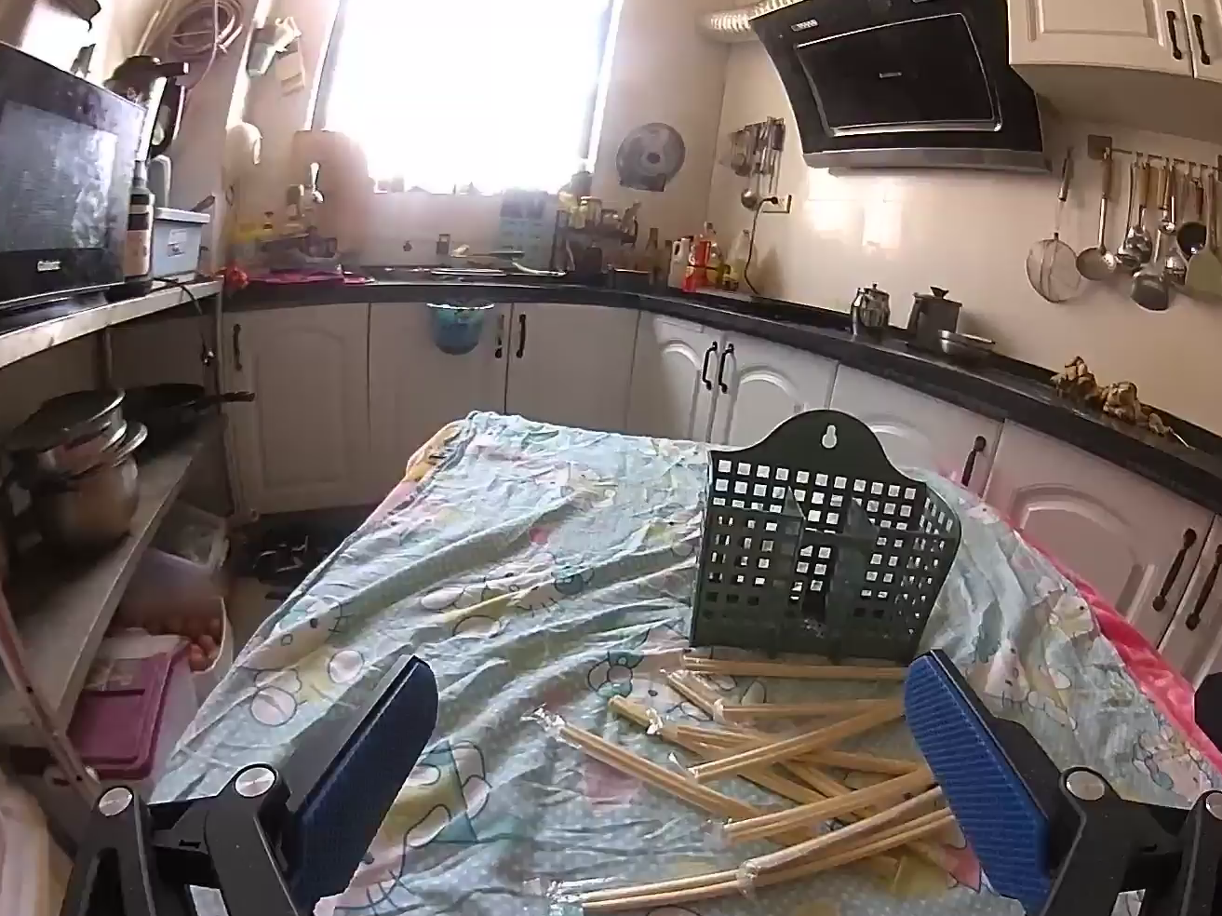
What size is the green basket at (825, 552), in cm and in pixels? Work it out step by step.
Real size ≈ 17.4 cm
Opposite edges: (819, 652), (841, 412)
Size in pixels = √((841 − 819)² + (652 − 412)²) = 241 px
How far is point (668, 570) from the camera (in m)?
0.481
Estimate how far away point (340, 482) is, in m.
1.452
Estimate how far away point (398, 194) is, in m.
1.653
